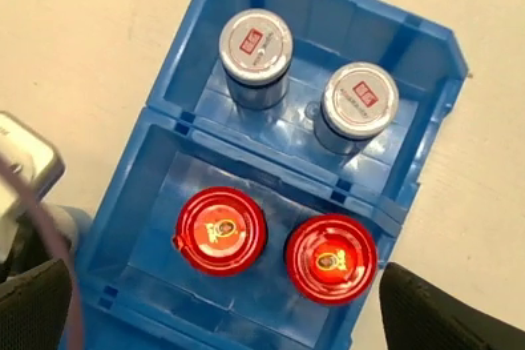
grip width for the red cap at (222, 233) ... 0.065 m.
the red cap at (222, 233) distance from lens ... 0.384 m.
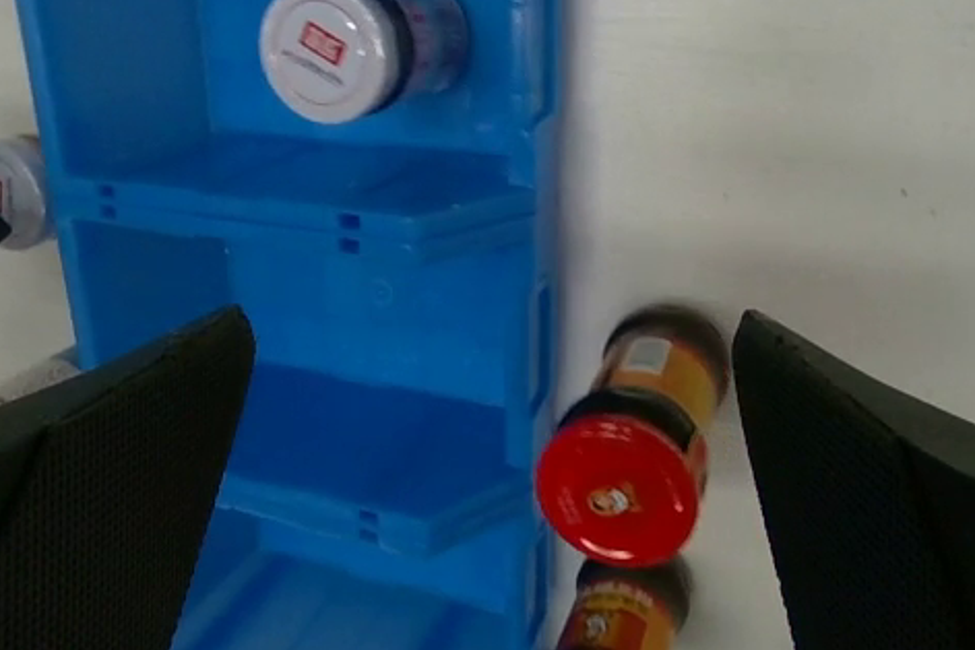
the red cap at (618, 488) distance from lens ... 0.315 m.
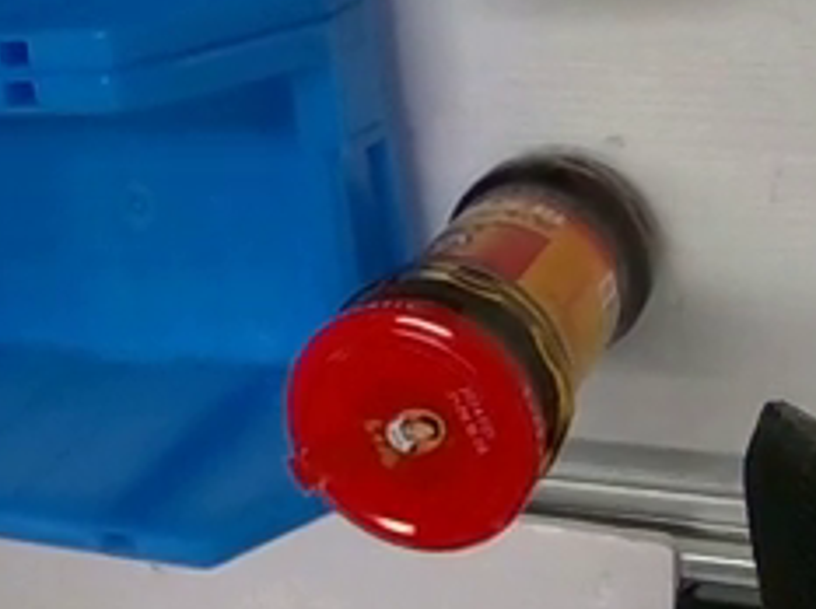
the red cap at (418, 428) distance from lens ... 0.330 m.
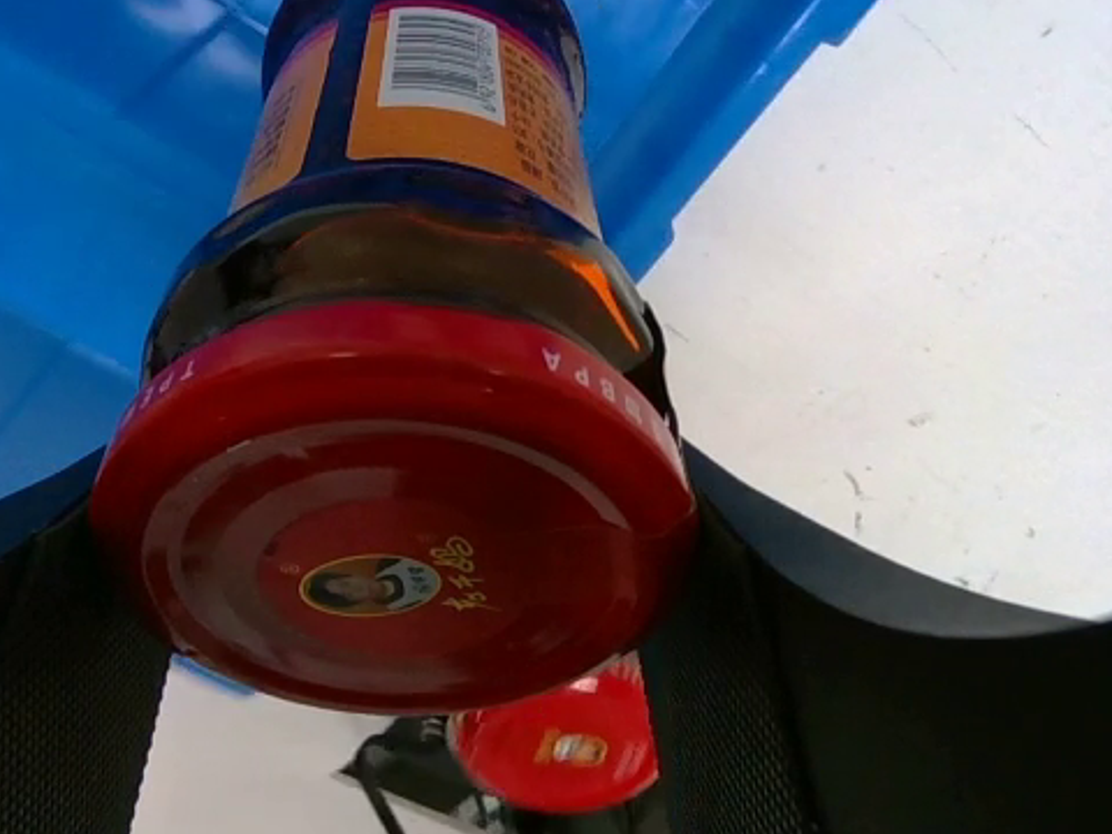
the red cap at (364, 503) distance from lens ... 0.093 m.
